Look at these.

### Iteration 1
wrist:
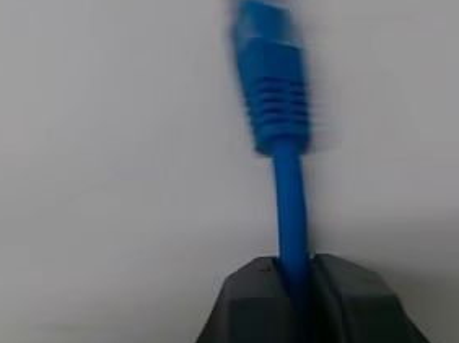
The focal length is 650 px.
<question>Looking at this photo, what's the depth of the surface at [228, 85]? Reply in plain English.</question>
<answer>Somewhere near 11.8 centimetres.</answer>
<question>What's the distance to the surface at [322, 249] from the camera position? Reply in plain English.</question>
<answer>10.1 centimetres, roughly.</answer>
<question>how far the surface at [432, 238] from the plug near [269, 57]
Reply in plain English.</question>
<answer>About 3.9 centimetres.</answer>

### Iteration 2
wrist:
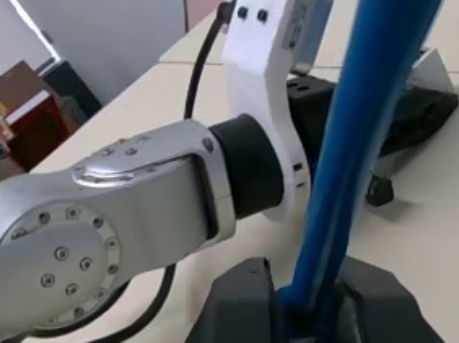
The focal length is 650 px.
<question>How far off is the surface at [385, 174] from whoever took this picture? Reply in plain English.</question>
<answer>Looks like 33.3 centimetres.</answer>
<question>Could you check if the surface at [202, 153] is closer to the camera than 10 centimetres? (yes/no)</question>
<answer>no</answer>
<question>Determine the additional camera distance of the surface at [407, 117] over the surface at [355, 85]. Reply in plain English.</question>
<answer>Looks like 25.7 centimetres.</answer>
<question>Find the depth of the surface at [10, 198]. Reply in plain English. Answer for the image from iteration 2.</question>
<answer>Looks like 25.3 centimetres.</answer>
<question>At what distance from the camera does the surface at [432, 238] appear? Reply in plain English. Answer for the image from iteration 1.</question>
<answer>Roughly 10.2 centimetres.</answer>
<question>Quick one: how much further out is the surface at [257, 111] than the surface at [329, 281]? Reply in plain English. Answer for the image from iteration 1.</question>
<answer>Around 2.0 centimetres deeper.</answer>
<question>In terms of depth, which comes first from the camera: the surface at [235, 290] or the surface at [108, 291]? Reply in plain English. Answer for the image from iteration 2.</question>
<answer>I'd say the surface at [235, 290].</answer>
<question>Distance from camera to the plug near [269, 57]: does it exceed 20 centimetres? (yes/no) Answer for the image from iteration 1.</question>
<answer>no</answer>
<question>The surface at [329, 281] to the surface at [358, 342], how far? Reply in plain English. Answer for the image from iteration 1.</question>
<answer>About 1.2 centimetres.</answer>
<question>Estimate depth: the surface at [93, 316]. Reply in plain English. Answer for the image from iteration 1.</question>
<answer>The camera is 10.4 centimetres from the surface at [93, 316].</answer>
